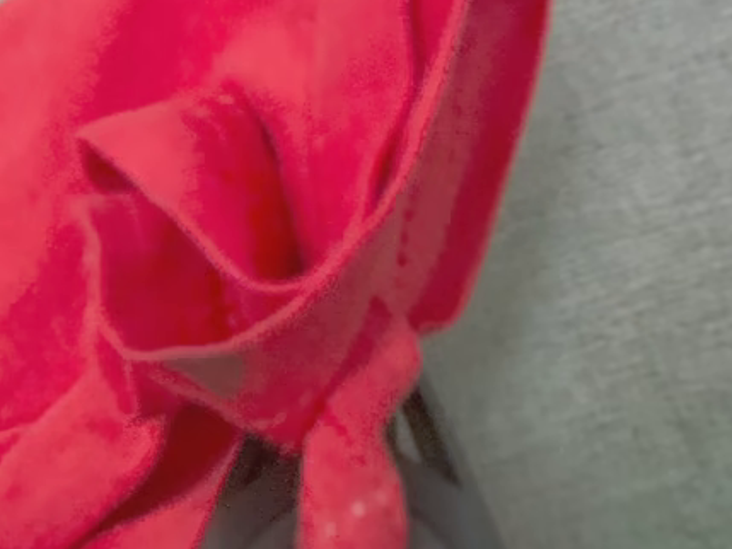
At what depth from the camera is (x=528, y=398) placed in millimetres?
122

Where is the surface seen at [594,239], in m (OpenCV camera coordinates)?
(0.034, -0.005, 0.128)

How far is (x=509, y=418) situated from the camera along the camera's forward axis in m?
0.121

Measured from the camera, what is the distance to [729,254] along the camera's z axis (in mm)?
124

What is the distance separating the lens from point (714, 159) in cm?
12.9

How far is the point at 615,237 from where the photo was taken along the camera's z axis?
0.127 meters

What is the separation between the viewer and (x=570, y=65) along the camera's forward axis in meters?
0.138

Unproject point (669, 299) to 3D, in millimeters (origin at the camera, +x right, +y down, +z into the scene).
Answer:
(44, 4, 123)

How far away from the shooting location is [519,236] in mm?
129

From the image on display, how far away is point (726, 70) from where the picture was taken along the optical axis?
0.134 m

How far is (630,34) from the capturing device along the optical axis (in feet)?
0.455
